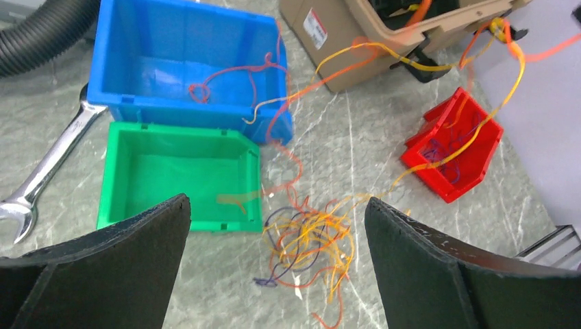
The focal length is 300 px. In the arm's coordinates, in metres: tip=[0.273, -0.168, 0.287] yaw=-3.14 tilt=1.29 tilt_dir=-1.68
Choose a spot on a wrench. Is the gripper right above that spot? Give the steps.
Wrench: at (17, 205)
Going straight down, the gripper lands at: (212, 252)
Gap right in the picture ≈ -0.220 m
Gap up in the picture ≈ 0.039 m
Picture right, in the arm's axes = (cos(yaw), sin(yaw)) = (cos(-3.14), sin(-3.14)) = (-1.000, -0.002)
Picture up, in the arm's axes = (-sin(yaw), cos(yaw)) = (0.002, -1.000)
Move = gap right · picture right + gap up · picture up = -0.220 · (-1.000, -0.002) + 0.039 · (0.002, -1.000) = (0.220, -0.039) m
Target = tip + move = (0.273, -0.168) + (0.220, -0.039) = (0.493, -0.207) m
Length of the move = √(0.220² + (-0.039)²) = 0.223 m
Lined up (within 0.02 m)? 0.223 ≥ 0.02, so no
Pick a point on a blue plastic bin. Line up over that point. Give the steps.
Blue plastic bin: at (168, 41)
Going straight down, the gripper lands at: (212, 252)
Gap right in the picture ≈ -0.098 m
Gap up in the picture ≈ 0.277 m
Picture right, in the arm's axes = (cos(yaw), sin(yaw)) = (cos(-3.14), sin(-3.14)) = (-1.000, -0.002)
Picture up, in the arm's axes = (-sin(yaw), cos(yaw)) = (0.002, -1.000)
Move = gap right · picture right + gap up · picture up = -0.098 · (-1.000, -0.002) + 0.277 · (0.002, -1.000) = (0.099, -0.277) m
Target = tip + move = (0.273, -0.168) + (0.099, -0.277) = (0.372, -0.445) m
Length of the move = √(0.099² + (-0.277)²) = 0.294 m
Lined up to begin with (within 0.02 m)? 0.294 ≥ 0.02, so no
